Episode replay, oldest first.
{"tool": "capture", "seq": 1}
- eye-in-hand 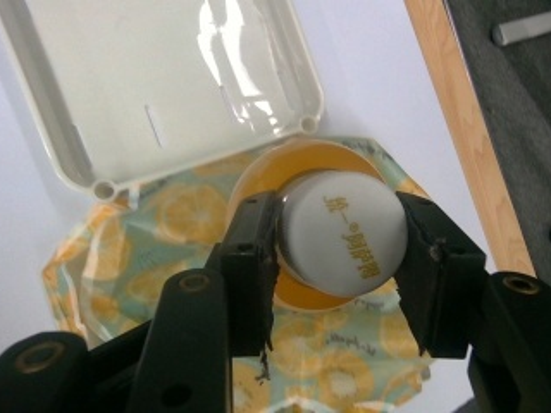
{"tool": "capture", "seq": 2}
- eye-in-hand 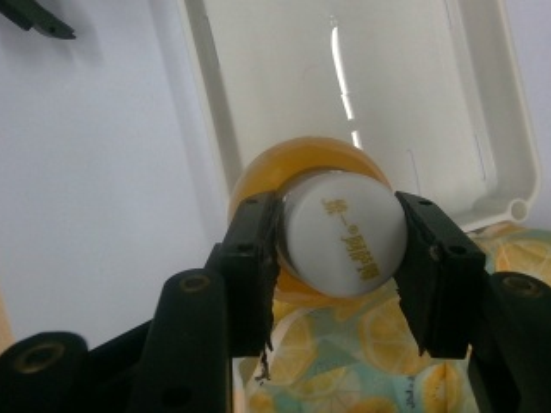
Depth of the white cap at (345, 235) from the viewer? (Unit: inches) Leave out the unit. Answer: 3.5
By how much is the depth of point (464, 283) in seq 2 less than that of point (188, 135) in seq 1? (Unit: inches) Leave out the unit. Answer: 9.4
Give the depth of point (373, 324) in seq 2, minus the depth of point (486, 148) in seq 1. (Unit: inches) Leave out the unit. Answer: -9.7
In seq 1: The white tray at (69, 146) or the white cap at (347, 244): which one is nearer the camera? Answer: white cap
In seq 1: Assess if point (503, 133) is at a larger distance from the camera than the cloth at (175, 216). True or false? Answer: true
